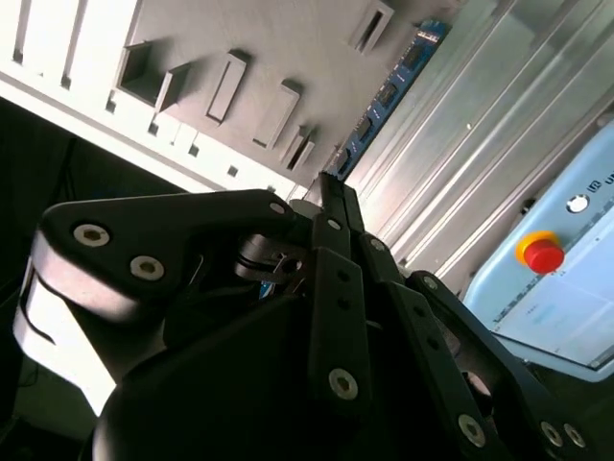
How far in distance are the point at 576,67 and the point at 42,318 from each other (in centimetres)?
37.7

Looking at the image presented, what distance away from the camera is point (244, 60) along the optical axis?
0.980 ft

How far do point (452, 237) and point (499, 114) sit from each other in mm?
124

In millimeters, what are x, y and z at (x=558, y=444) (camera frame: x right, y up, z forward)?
(55, -47, 81)

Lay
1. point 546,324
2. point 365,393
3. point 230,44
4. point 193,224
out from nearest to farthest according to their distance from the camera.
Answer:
1. point 365,393
2. point 193,224
3. point 230,44
4. point 546,324

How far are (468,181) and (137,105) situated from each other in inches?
12.02

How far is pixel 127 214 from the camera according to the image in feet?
0.273

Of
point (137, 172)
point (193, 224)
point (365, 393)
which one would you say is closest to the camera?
point (365, 393)

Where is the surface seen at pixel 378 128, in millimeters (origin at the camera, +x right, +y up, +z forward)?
(33, 45, 173)

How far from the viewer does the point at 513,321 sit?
0.386 metres

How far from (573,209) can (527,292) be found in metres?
0.093

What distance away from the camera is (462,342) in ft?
0.363

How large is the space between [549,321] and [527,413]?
367 millimetres

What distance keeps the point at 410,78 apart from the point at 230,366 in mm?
151

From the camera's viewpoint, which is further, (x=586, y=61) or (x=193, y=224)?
(x=586, y=61)

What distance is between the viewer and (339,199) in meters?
0.152

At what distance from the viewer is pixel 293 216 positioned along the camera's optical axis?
119 mm

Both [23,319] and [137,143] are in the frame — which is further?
[137,143]

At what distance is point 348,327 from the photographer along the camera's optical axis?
8.1 centimetres

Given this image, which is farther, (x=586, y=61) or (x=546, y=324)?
(x=546, y=324)

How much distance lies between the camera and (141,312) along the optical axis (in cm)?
7.0

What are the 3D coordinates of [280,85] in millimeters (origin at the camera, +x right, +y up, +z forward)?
(-20, 112, 299)

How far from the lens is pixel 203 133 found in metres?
0.333
